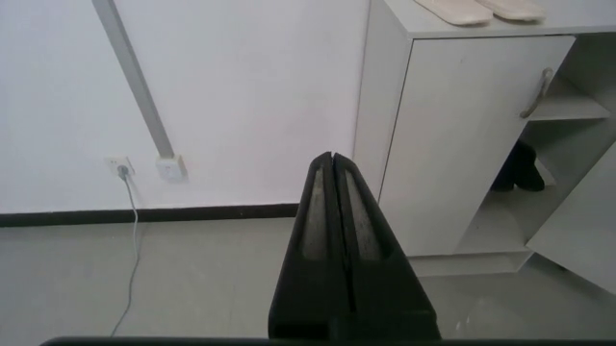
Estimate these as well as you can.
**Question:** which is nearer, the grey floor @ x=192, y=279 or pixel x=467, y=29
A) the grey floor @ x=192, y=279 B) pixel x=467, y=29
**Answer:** B

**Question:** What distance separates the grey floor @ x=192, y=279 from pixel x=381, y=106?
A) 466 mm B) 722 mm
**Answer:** B

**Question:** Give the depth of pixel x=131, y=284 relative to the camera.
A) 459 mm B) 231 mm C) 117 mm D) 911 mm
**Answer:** D

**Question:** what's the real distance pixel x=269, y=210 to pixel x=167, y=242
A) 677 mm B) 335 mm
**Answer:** B

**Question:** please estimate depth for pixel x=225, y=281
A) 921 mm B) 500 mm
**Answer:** A

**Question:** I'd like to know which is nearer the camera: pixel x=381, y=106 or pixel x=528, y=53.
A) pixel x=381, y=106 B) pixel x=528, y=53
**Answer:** B

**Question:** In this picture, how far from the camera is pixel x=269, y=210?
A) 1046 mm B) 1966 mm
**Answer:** A

